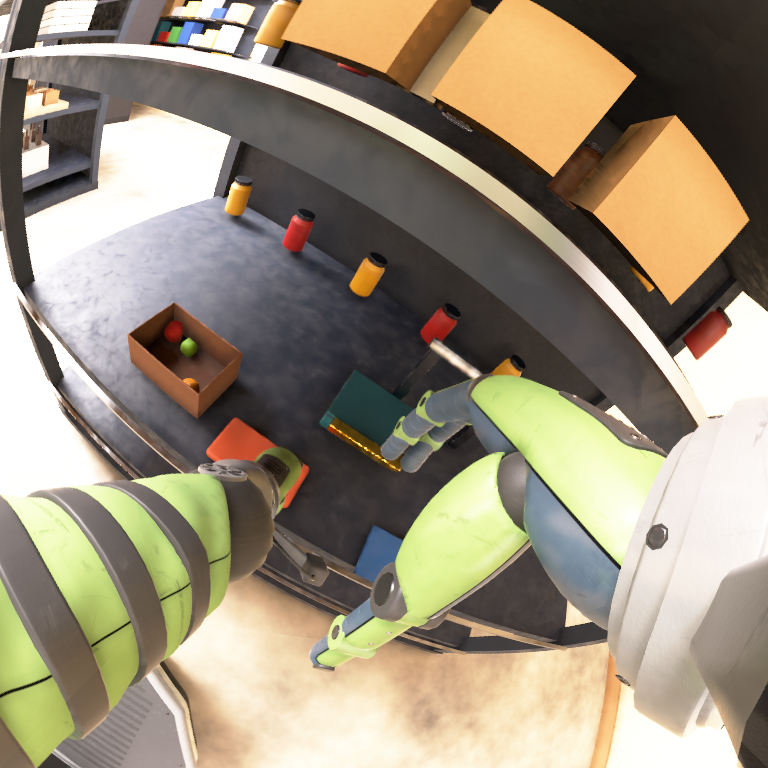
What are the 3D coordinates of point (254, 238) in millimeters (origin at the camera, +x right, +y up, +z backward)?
(-394, 443, -878)

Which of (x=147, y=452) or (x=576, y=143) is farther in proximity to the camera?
(x=147, y=452)

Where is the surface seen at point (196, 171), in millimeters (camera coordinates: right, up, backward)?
(-1616, 1831, -2086)

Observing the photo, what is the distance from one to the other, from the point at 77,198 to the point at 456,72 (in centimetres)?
256.1

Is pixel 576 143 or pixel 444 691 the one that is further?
pixel 444 691

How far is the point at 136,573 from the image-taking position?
0.068m

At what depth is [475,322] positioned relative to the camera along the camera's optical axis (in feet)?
3.281

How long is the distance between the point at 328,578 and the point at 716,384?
9.371 ft

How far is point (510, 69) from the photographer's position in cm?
21.0

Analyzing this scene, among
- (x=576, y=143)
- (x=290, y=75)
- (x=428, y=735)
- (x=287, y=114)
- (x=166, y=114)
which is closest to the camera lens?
(x=290, y=75)

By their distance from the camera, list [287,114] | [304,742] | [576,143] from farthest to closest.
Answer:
[304,742]
[576,143]
[287,114]

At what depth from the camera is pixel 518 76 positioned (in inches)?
8.37

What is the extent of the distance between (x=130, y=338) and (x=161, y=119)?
15.452ft

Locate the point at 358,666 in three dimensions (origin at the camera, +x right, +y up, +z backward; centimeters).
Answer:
(-8.4, -92.7, -79.4)

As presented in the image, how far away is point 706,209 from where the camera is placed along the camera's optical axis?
20.7 cm

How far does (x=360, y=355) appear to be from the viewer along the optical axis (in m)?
0.795

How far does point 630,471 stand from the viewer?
0.160ft

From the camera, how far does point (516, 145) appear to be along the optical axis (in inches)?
10.42

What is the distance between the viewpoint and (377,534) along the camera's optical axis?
1.724 feet

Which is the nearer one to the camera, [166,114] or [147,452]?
[147,452]

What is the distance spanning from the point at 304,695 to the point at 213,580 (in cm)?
104.1

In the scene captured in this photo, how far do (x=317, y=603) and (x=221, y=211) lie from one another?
1.286 meters

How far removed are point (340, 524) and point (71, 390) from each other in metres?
0.888
